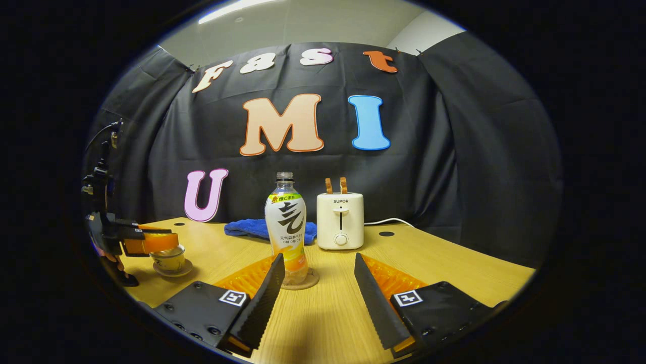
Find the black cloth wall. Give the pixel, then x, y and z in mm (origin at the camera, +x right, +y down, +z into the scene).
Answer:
(454, 151), at (712, -209, 648)

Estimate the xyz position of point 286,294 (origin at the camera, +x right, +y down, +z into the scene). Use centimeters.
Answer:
(-6.3, 21.3, 21.8)

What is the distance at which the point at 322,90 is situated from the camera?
0.671m

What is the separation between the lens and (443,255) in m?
0.305

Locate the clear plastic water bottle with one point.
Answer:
(286, 227)

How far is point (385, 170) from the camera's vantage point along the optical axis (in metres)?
0.682

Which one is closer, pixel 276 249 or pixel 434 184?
pixel 276 249

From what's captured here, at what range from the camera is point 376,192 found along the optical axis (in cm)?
68.9

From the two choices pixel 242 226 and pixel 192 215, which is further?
pixel 192 215

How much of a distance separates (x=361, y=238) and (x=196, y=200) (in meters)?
0.848

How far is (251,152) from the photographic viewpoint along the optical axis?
0.680m

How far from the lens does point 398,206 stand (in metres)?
0.688

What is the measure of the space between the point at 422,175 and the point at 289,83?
2.801ft

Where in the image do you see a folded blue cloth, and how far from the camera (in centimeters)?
[247,228], 49.9 centimeters

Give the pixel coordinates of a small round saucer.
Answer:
(173,270)

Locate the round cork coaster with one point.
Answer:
(301, 281)

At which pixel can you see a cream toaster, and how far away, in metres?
(340, 221), 0.425 metres

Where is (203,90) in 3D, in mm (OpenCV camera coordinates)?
(-829, -750, 698)

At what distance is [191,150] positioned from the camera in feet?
2.381

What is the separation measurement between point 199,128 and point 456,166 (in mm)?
1491

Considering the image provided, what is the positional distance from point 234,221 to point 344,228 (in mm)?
622

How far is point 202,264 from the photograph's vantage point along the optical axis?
26.6cm

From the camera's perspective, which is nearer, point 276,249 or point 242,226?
point 276,249
